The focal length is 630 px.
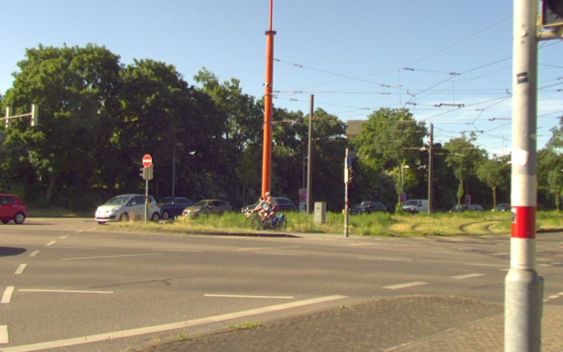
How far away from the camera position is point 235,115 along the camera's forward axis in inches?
2817

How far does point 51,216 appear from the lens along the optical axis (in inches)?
1840

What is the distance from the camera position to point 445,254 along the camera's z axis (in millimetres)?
22858

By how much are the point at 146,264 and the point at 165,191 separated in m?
43.3

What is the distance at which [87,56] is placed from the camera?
2034 inches

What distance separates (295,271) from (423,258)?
6956mm

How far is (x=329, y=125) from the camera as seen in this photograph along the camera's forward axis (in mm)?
71581

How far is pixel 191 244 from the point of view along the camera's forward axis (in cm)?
2159

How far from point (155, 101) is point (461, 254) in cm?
3268

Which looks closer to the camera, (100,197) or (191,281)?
(191,281)

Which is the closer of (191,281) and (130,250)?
(191,281)

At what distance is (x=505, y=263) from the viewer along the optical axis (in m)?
20.2

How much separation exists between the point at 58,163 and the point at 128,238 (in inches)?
982

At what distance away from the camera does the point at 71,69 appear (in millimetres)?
50265

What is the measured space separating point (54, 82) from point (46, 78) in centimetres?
96

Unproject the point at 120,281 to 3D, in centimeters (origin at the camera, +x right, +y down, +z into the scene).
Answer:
(-305, 193, 1158)

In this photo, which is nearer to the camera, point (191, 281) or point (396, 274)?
point (191, 281)

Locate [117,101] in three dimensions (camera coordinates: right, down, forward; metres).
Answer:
(-13.45, -5.95, 50.19)

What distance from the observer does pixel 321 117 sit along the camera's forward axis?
72588 mm

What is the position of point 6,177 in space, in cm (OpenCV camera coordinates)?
(-2112, 14, 4617)

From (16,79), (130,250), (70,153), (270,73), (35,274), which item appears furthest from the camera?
(16,79)

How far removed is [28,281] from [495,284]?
9596mm

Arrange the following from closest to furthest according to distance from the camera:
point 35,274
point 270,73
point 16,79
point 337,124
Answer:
point 35,274 → point 270,73 → point 16,79 → point 337,124
